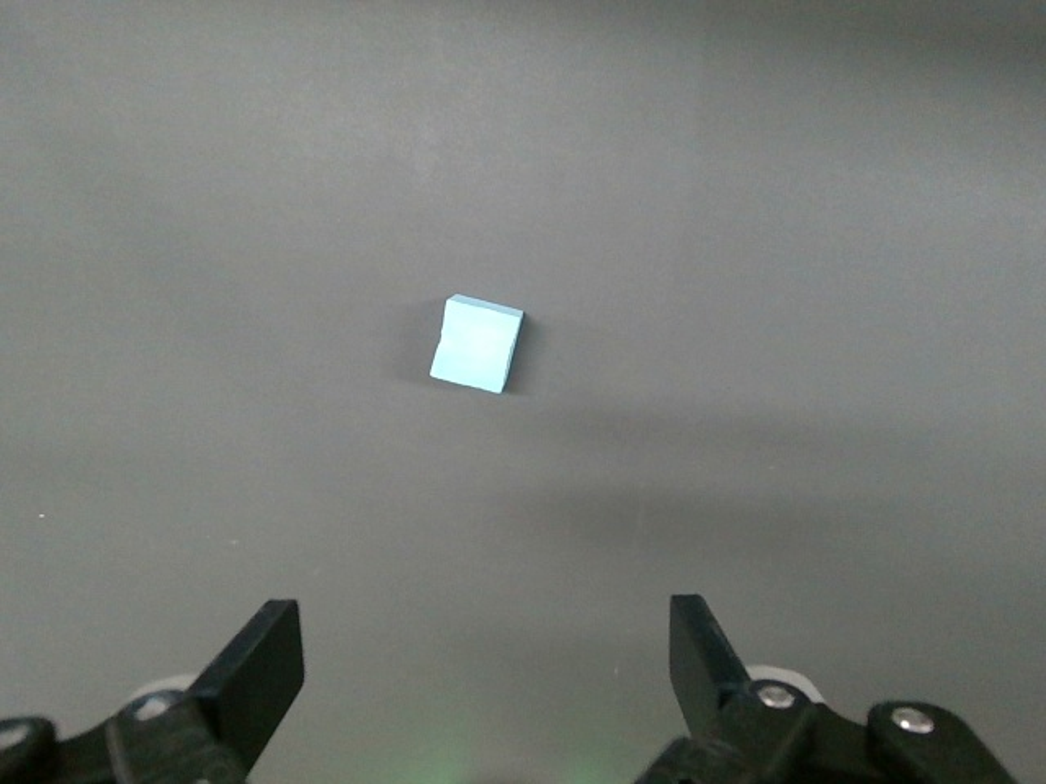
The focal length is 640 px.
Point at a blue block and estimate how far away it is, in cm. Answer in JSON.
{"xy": [481, 330], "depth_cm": 48.0}
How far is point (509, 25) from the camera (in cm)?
48.7
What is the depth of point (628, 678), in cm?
61.9
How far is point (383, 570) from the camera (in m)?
0.601
